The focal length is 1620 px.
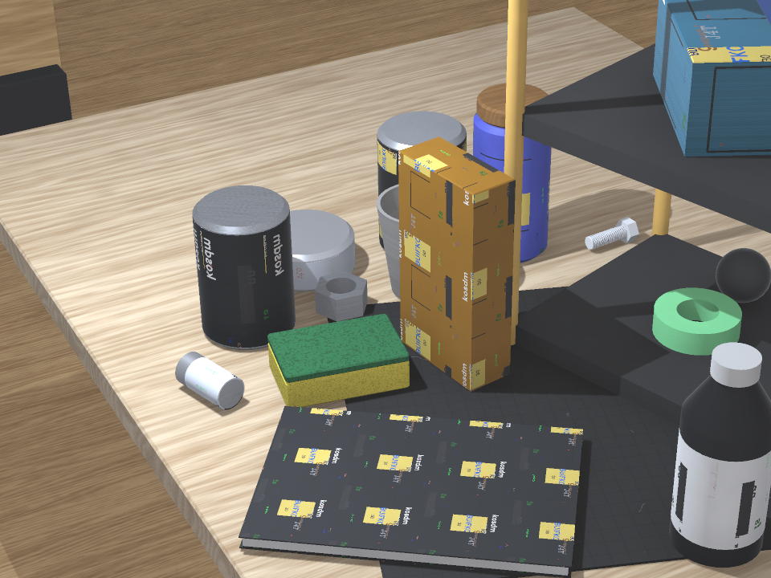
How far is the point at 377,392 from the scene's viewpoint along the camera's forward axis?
1.21 metres

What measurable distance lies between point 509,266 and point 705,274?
21.8 cm

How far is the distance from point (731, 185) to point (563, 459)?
220 mm

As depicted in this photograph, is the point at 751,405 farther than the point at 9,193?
No

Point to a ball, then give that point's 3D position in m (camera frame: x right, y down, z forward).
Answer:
[743, 274], at (0.275, -0.011, 1.248)

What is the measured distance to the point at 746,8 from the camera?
1.14 meters

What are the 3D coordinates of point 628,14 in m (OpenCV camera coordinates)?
(0.535, -0.606, 3.579)

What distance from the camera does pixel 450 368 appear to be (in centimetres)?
121.8

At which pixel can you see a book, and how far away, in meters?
(418, 491), 1.092 meters

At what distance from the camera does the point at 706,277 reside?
1.31 metres

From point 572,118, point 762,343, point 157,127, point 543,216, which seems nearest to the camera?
point 572,118

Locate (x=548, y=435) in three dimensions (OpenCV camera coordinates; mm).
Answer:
(115, 103, 1144)

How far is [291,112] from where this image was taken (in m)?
1.63

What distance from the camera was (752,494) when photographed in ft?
3.31

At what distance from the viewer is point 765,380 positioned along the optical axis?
118.4 centimetres

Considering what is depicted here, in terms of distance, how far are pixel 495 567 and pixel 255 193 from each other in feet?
1.21

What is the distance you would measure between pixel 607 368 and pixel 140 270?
0.41 meters

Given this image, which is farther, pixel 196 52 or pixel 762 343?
pixel 196 52

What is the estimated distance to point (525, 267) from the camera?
136.3cm
